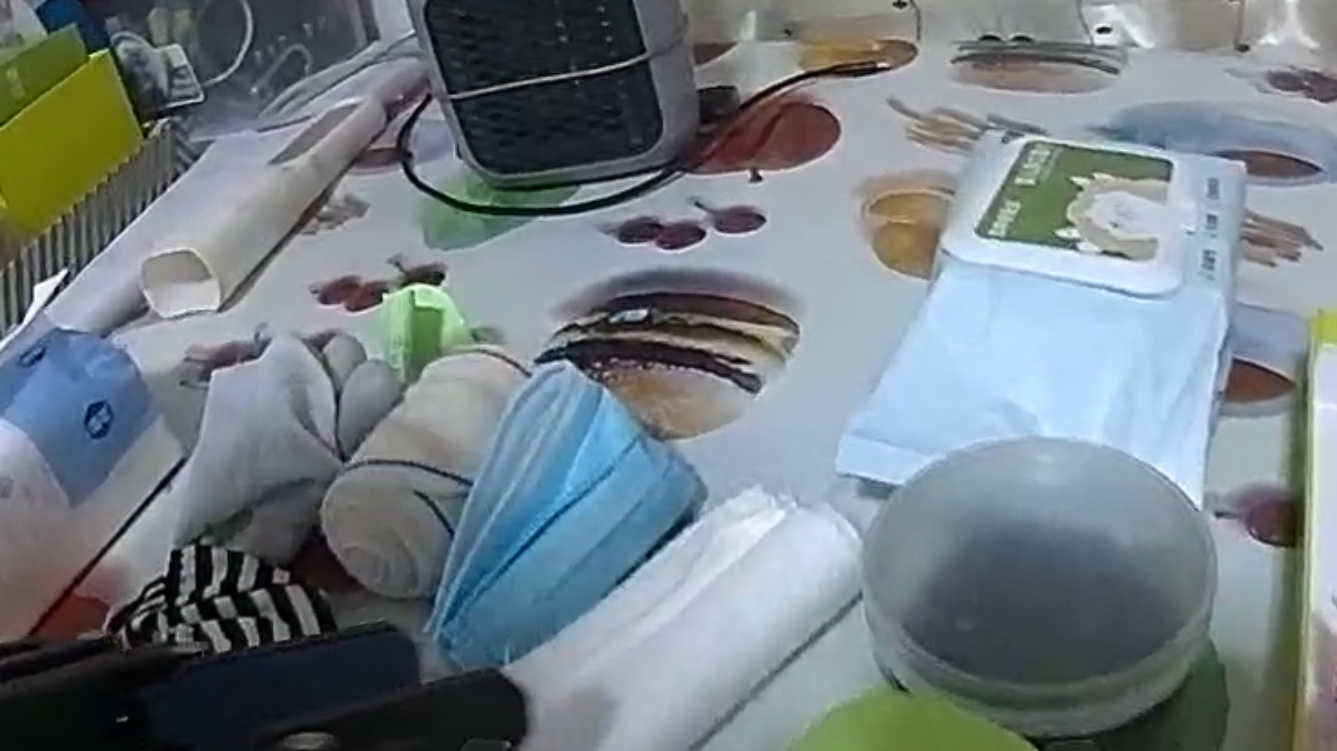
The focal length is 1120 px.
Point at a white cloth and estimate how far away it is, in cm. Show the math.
Pixel: (660, 666)
Endpoints: (625, 582), (732, 711)
Size in the image = √((732 − 625)² + (711 − 582)²) = 168 px
Physical size ≈ 4.2 cm
Distance from the camera = focal length × physical size / size in the image = 1120 × 4.2 / 168 = 28.0 cm
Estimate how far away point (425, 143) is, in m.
0.587
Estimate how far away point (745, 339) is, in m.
0.386
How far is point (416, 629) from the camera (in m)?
0.306
